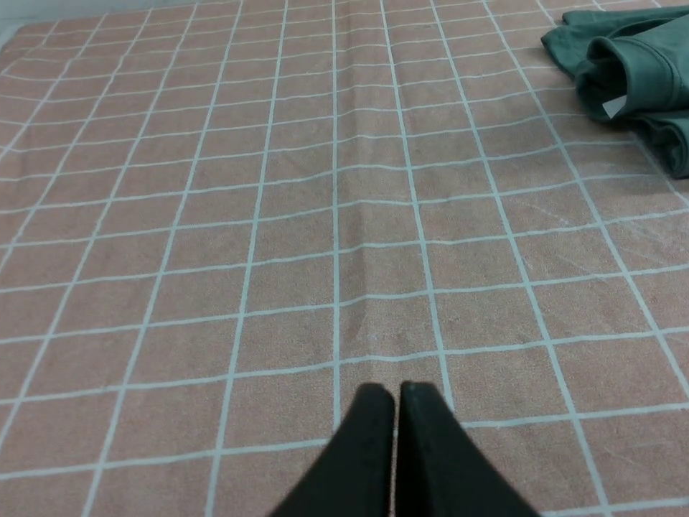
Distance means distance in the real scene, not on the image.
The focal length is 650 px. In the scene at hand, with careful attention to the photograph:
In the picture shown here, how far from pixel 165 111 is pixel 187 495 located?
33.6cm

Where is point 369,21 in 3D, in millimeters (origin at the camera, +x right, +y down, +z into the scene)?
(24, -219, 604)

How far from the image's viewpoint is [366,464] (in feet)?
0.278

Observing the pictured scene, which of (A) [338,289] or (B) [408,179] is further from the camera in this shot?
(B) [408,179]

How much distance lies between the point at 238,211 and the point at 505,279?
16.6 cm

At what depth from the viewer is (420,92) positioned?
1.585 feet

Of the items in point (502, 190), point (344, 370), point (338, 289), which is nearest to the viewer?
point (344, 370)

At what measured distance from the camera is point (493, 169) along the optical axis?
0.392 m

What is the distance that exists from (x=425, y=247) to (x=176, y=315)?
13.2 centimetres

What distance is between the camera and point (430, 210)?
368 millimetres

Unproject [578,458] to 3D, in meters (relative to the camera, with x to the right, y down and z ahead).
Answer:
(0.088, 0.075, 0.239)

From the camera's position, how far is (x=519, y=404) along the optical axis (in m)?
0.261

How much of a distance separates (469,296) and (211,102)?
0.294 m

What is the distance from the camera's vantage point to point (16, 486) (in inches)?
10.36

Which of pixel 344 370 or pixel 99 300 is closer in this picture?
pixel 344 370

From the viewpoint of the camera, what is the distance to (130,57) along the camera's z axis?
60.2 centimetres

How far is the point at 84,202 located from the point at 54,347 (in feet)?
0.421

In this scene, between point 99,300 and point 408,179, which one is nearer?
point 99,300

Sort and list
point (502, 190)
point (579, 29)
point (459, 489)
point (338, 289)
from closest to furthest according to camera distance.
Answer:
point (459, 489)
point (338, 289)
point (502, 190)
point (579, 29)

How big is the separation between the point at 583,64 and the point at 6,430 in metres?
0.388

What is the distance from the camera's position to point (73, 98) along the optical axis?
0.549 meters

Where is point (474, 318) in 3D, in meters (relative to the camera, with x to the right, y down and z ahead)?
(0.061, 0.028, 0.300)

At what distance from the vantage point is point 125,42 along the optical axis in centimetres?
63.4
